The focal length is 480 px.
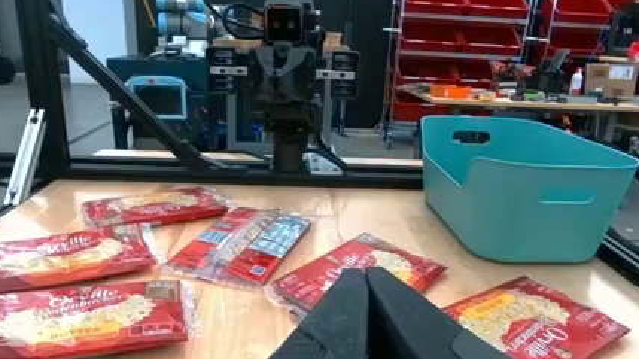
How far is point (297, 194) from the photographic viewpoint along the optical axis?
72.2 cm

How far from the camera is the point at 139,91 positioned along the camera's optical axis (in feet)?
8.698

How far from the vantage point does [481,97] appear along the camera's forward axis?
10.084 feet

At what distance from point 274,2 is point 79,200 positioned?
0.370 meters

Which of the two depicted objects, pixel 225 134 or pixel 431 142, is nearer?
pixel 431 142

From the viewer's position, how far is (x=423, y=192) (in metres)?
0.699

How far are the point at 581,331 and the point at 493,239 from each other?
14.1 centimetres

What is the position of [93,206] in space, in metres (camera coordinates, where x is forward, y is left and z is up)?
(0.603, 0.287, -0.034)

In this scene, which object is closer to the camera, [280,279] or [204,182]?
[280,279]

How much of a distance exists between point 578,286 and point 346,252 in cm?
24.1

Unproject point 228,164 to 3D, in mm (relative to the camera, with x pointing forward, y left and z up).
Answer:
(774, 146, 23)

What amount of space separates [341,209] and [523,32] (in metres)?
4.201

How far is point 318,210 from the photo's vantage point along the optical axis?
658 millimetres

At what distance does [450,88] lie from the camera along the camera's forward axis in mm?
3388

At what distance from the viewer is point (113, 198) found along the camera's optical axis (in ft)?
2.041

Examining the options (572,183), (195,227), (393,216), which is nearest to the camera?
(572,183)

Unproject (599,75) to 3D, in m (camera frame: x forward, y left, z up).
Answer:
(3.311, -1.904, 0.707)

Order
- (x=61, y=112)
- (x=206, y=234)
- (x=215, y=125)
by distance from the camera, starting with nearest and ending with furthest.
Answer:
(x=206, y=234), (x=61, y=112), (x=215, y=125)

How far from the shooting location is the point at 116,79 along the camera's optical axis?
27.46 inches

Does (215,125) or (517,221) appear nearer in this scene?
(517,221)

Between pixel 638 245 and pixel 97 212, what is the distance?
113.40 inches

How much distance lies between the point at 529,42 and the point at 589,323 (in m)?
4.214

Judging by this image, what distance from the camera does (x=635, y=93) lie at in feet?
11.219
